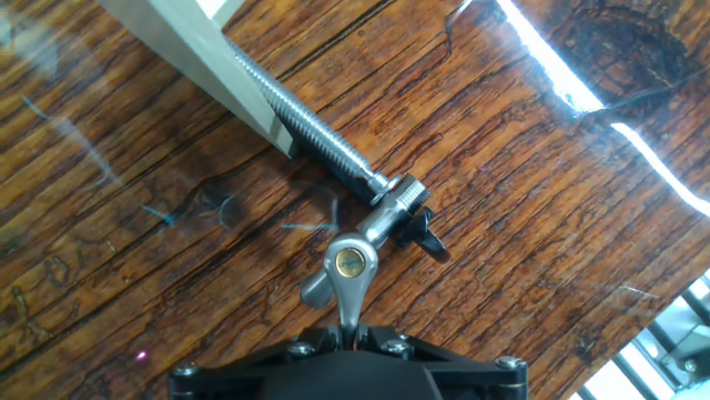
Input: Depth estimate for the spot at <91, 43>, please. Give it in centimetres. Answer in a sentence.
Output: From the lens, the spot at <91, 43> is about 42.9 cm away.
Input: Let me know the depth of the spot at <548, 58>. Give it in centimetres. Answer in a sentence.
Output: Looking through the camera, the spot at <548, 58> is about 42.9 cm away.
Input: So how far away from us is the spot at <4, 337> in this picture in centimetres? Answer in a sentence.
Output: The distance between the lens and the spot at <4, 337> is 41.1 cm.
